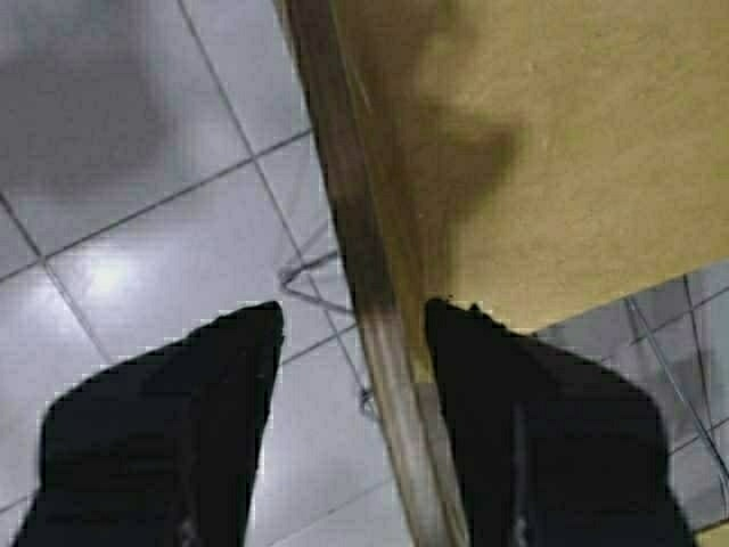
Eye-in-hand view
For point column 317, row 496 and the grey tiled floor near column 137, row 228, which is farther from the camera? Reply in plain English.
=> For point column 317, row 496 versus the grey tiled floor near column 137, row 228, the deeper object is point column 317, row 496.
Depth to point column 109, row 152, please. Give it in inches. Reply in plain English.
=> The depth of point column 109, row 152 is 32.9 in.
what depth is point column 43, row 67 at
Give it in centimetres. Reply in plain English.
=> The camera sees point column 43, row 67 at a depth of 78.5 cm.
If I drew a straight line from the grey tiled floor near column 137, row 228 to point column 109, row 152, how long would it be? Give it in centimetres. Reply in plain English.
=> The estimated distance from point column 109, row 152 to the grey tiled floor near column 137, row 228 is 9.3 cm.
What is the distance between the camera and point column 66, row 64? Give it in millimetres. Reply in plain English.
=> Point column 66, row 64 sits 790 mm from the camera.
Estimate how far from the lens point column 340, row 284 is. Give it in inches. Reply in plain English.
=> In this image, the depth of point column 340, row 284 is roughly 38.6 in.
